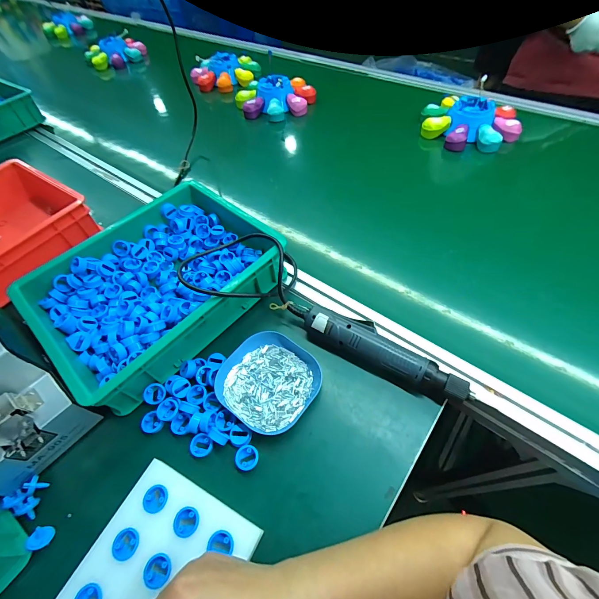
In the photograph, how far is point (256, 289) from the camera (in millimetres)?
499

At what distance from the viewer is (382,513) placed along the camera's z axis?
0.344 m

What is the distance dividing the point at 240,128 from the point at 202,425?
148.8 centimetres

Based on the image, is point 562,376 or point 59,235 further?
point 562,376

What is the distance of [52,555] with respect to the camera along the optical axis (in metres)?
0.349

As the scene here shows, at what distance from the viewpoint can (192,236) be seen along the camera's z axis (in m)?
0.567

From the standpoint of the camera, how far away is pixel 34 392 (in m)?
0.372

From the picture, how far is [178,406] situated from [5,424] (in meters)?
0.173

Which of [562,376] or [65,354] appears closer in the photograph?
[65,354]

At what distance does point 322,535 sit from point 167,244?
490 mm

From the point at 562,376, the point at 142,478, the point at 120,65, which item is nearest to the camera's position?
the point at 142,478

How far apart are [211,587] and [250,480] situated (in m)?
0.146

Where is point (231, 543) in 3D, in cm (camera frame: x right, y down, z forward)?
(-7.0, 25.0, 32.1)

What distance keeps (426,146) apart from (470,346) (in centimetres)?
127.9

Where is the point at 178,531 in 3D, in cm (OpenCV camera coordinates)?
(-12.9, 24.6, 33.4)

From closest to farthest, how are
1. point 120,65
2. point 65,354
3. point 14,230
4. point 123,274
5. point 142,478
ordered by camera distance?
point 142,478 < point 65,354 < point 123,274 < point 14,230 < point 120,65

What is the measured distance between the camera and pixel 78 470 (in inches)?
15.76

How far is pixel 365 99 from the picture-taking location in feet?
5.722

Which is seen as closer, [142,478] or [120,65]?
[142,478]

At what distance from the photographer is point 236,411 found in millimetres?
412

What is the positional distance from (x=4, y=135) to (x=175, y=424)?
104.7cm

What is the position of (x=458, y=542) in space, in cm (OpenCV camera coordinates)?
(13.6, 20.9, 27.0)

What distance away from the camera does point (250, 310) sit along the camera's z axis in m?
0.510
